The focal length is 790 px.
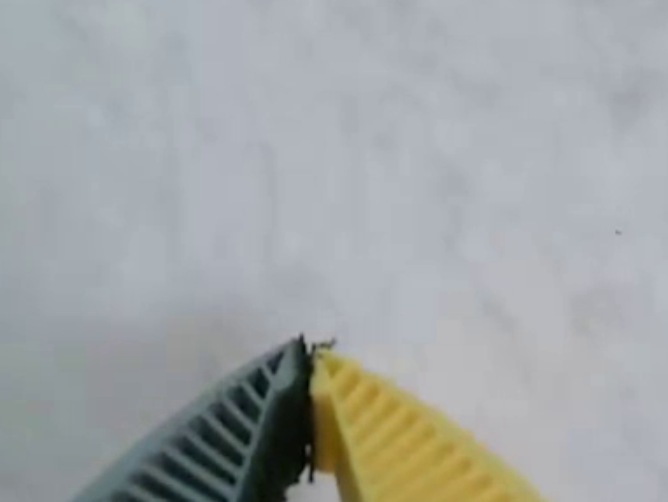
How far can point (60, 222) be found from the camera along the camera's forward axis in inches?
6.04

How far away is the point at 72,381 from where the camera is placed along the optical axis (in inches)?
5.84

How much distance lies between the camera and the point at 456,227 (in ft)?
0.466

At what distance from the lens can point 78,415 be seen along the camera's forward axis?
5.80 inches

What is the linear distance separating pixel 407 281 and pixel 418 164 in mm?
22

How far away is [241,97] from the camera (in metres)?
0.152

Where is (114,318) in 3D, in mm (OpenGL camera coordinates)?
(-41, -12, -149)

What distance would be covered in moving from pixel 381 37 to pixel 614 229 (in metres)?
0.056

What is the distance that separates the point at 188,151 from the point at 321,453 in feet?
0.211

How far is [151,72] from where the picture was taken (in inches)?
6.12

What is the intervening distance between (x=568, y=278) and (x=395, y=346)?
0.033m

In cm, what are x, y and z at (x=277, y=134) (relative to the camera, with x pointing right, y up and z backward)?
(-1.1, 2.2, -15.0)

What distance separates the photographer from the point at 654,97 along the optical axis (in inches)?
5.52

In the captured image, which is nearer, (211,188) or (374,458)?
(374,458)

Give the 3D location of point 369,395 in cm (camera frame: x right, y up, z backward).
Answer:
(0.5, -2.1, -11.5)

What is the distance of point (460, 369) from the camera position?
13.8cm

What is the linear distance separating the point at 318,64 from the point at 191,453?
0.079 metres

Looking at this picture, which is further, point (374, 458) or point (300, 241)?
point (300, 241)

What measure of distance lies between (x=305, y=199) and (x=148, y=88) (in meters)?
0.039

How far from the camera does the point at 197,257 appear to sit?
0.148 m
